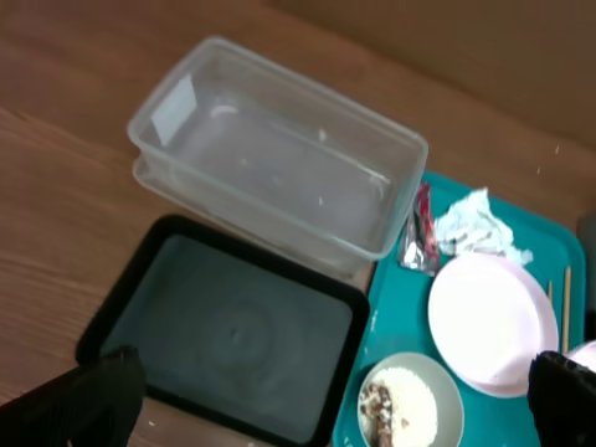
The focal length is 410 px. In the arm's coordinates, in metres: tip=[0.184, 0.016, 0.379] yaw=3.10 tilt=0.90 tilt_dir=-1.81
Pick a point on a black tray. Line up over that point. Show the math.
Black tray: pixel (242, 324)
Where the gripper would land: (249, 395)
Offset right in the picture: about -0.015 m
Offset up in the picture: about 0.076 m
Picture right, in the arm's axes = (cos(yaw), sin(yaw)) = (cos(3.10), sin(3.10)) = (-0.999, 0.042)
Picture up, in the arm's axes = (-sin(yaw), cos(yaw)) = (-0.042, -0.999)
Move = offset right * picture right + offset up * picture up = -0.015 * (-0.999, 0.042) + 0.076 * (-0.042, -0.999) = (0.012, -0.077) m
Target = tip + move = (0.184, 0.016) + (0.012, -0.077) = (0.196, -0.061) m
Length of the move = sqrt(0.012^2 + (-0.077)^2) = 0.078 m
Lined up already (within 0.02 m)? 0.078 >= 0.02, so no
